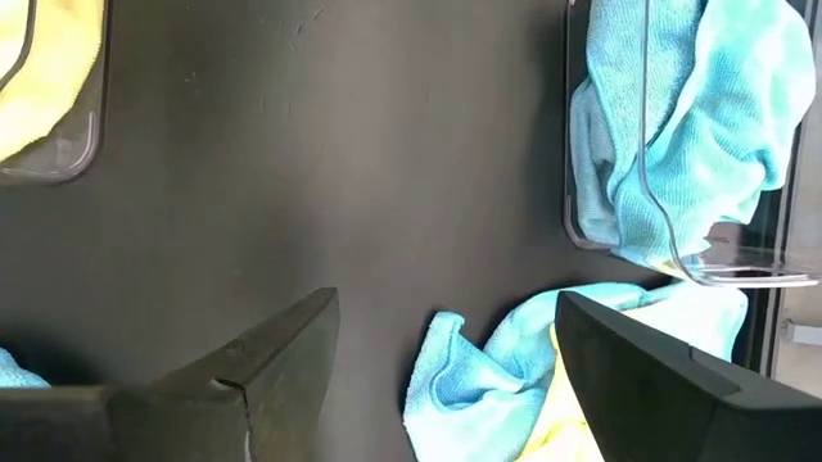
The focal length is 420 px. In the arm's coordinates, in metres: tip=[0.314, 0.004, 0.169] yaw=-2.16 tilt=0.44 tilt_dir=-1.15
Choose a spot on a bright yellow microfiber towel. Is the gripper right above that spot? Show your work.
Bright yellow microfiber towel: at (39, 95)
Spot straight below the gripper: (367, 262)
Offset right in the image ≈ -0.171 m
Offset up in the image ≈ 0.088 m
Image right, in the arm's axes = (cos(yaw), sin(yaw)) = (cos(-2.16), sin(-2.16)) = (-0.556, -0.831)
Image up, in the arm's axes = (-sin(yaw), cos(yaw)) = (0.831, -0.556)
Move = offset right × image right + offset up × image up = -0.171 × (-0.556, -0.831) + 0.088 × (0.831, -0.556) = (0.168, 0.093) m
Target = tip + move = (0.314, 0.004) + (0.168, 0.093) = (0.482, 0.097) m
Length of the move = √(0.168² + 0.093²) = 0.192 m
Lined up (within 0.02 m)? 0.192 ≥ 0.02, so no
